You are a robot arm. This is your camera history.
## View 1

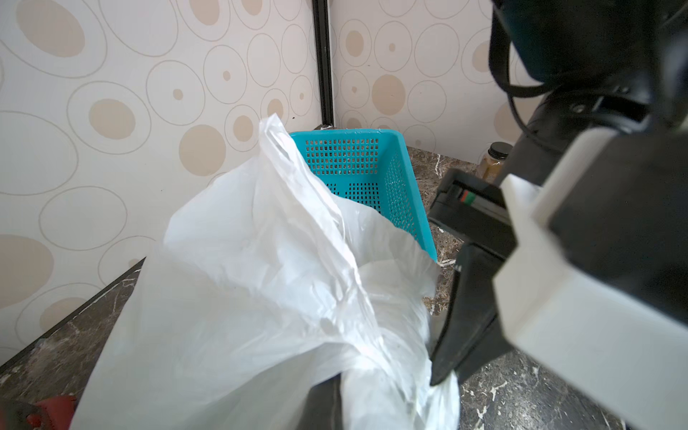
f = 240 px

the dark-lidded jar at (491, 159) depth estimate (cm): 47.4
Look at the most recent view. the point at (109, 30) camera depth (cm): 34.8
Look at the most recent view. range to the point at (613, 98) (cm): 10.7
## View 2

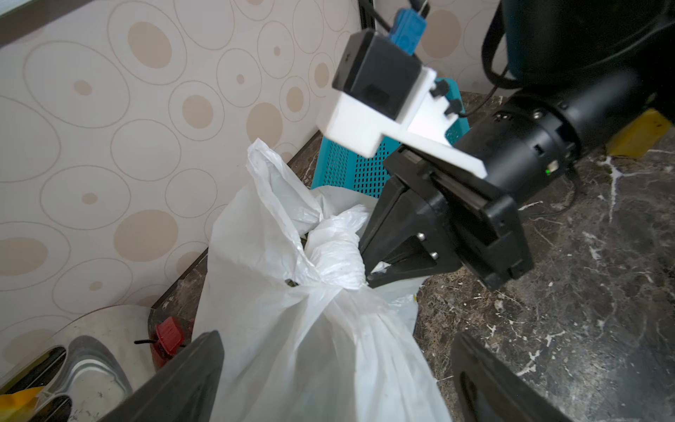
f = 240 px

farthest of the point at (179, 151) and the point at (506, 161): point at (179, 151)
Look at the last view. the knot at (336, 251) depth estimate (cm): 13.7
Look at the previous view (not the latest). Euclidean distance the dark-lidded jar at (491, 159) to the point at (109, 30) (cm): 66.2
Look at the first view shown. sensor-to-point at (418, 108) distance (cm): 68.0
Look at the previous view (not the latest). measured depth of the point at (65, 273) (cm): 39.2
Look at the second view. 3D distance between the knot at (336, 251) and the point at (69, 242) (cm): 49.8
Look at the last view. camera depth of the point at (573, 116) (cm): 12.6
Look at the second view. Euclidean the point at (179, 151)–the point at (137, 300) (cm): 30.5
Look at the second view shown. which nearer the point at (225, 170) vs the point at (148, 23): point at (148, 23)
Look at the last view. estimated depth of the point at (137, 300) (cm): 49.4
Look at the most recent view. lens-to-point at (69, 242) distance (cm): 38.3
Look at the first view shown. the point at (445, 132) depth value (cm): 67.7
